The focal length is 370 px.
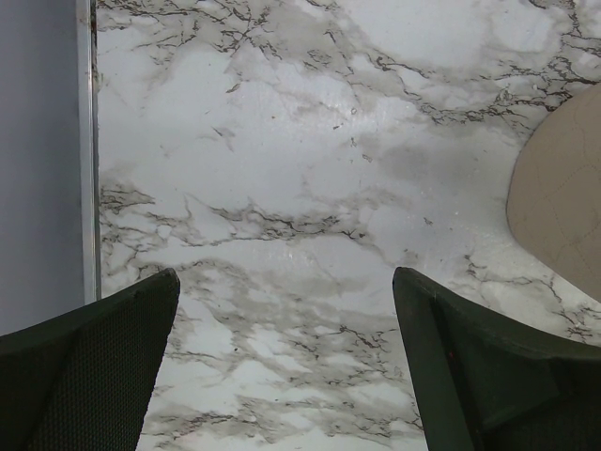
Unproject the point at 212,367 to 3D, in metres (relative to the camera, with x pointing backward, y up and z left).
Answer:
(-0.269, -0.101, 0.067)

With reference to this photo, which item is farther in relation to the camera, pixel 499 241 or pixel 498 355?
pixel 499 241

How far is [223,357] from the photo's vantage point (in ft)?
0.873

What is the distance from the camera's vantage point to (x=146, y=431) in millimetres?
292

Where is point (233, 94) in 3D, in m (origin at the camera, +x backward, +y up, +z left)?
(-0.223, 0.083, 0.043)

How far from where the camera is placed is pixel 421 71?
0.206 m

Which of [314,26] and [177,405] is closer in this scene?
[314,26]

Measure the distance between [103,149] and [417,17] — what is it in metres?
0.209

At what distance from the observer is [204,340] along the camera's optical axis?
0.869ft

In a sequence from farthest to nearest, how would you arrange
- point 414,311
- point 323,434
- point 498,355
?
point 323,434
point 414,311
point 498,355

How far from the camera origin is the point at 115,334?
0.098 meters

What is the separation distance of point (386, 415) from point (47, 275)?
26.1cm

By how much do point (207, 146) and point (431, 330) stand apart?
0.586 feet

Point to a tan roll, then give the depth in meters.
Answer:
[563,188], 0.158 meters

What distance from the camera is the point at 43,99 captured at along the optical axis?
0.769 feet

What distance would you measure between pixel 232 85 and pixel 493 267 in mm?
195

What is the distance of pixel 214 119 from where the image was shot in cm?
22.8

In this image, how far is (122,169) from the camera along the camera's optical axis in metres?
0.244
